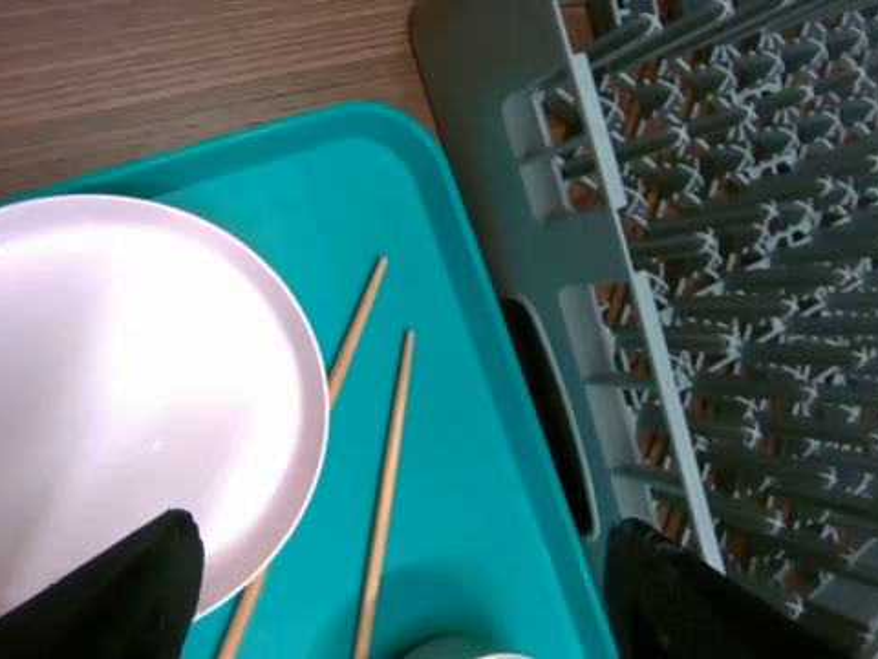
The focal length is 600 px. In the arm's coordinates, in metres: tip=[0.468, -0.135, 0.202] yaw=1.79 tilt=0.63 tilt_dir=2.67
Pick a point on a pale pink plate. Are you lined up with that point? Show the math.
Pale pink plate: pixel (72, 383)
Going straight down, the gripper lands at: (222, 408)
Gap right in the image ≈ -0.062 m
Gap up in the image ≈ 0.013 m
Image right, in the arm's axes = (cos(yaw), sin(yaw)) = (cos(1.79), sin(1.79)) = (-0.217, 0.976)
Image up, in the arm's axes = (-sin(yaw), cos(yaw)) = (-0.976, -0.217)
Move = gap right * image right + gap up * image up = -0.062 * (-0.217, 0.976) + 0.013 * (-0.976, -0.217) = (0.001, -0.063) m
Target = tip + move = (0.468, -0.135) + (0.001, -0.063) = (0.469, -0.198) m
Length of the move = sqrt(0.001^2 + (-0.063)^2) = 0.063 m
Lined up (within 0.02 m)? 0.063 >= 0.02, so no
